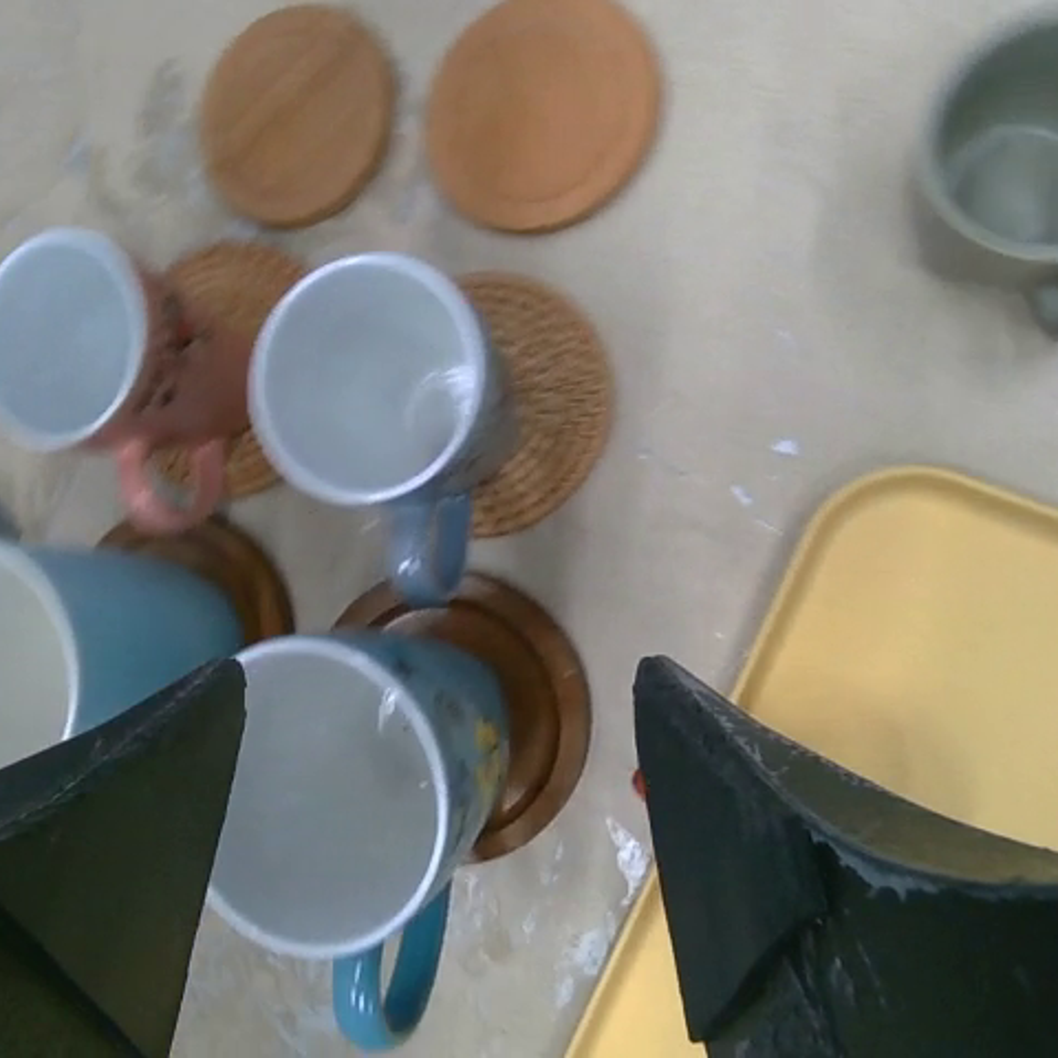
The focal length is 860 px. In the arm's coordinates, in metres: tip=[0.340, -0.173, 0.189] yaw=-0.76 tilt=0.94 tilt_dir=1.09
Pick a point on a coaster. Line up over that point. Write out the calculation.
Coaster: pixel (545, 98)
Spot straight below the gripper: (625, 633)
Error right in the image ≈ -0.025 m
Error up in the image ≈ 0.197 m
Image right, in the arm's axes = (cos(yaw), sin(yaw)) = (cos(-0.76), sin(-0.76)) = (0.725, -0.689)
Image up, in the arm's axes = (-sin(yaw), cos(yaw)) = (0.689, 0.725)
Move = error right * image right + error up * image up = -0.025 * (0.725, -0.689) + 0.197 * (0.689, 0.725) = (0.118, 0.160) m
Goal = tip + move = (0.340, -0.173) + (0.118, 0.160) = (0.458, -0.013) m
Distance to move = sqrt(0.118^2 + 0.160^2) = 0.199 m
Lined up already (within 0.02 m)? 0.199 >= 0.02, so no
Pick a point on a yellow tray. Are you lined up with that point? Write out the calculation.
Yellow tray: pixel (966, 644)
Spot straight below the gripper: (625, 633)
Error right in the image ≈ 0.109 m
Error up in the image ≈ -0.001 m
Image right, in the arm's axes = (cos(yaw), sin(yaw)) = (cos(-0.76), sin(-0.76)) = (0.725, -0.689)
Image up, in the arm's axes = (-sin(yaw), cos(yaw)) = (0.689, 0.725)
Move = error right * image right + error up * image up = 0.109 * (0.725, -0.689) + (-0.001) * (0.689, 0.725) = (0.078, -0.076) m
Goal = tip + move = (0.340, -0.173) + (0.078, -0.076) = (0.418, -0.249) m
Distance to move = sqrt(0.078^2 + (-0.076)^2) = 0.109 m
Lined up (within 0.02 m)? 0.109 >= 0.02, so no
